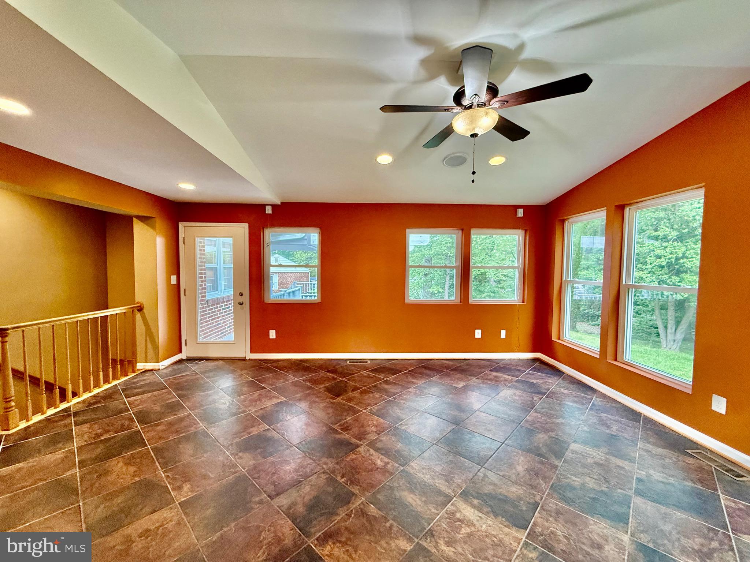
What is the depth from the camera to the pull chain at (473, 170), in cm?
207.5
